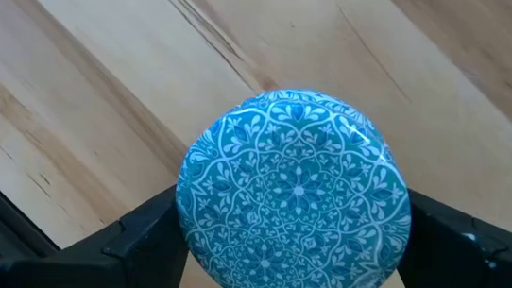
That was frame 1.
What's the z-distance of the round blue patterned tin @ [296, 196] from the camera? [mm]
Roughly 74 mm.
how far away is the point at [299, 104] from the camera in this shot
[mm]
Roughly 70 mm.
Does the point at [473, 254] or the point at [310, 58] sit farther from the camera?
The point at [310, 58].
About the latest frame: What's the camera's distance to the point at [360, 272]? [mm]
Roughly 77 mm.
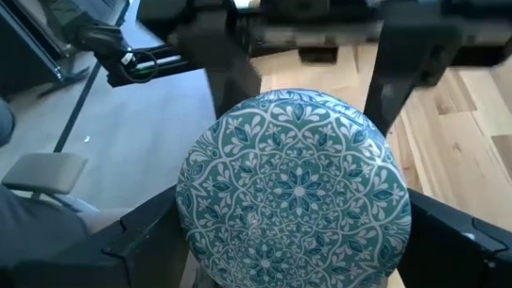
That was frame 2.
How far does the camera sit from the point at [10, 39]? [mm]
Roughly 2127 mm.
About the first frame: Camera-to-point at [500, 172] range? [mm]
Roughly 98 mm.
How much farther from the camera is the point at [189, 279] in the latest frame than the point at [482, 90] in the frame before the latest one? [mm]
243 mm.
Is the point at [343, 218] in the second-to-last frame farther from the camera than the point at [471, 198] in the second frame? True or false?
False.
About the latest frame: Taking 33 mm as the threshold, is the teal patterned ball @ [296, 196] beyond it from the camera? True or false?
True.
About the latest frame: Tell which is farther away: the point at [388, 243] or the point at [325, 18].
The point at [325, 18].
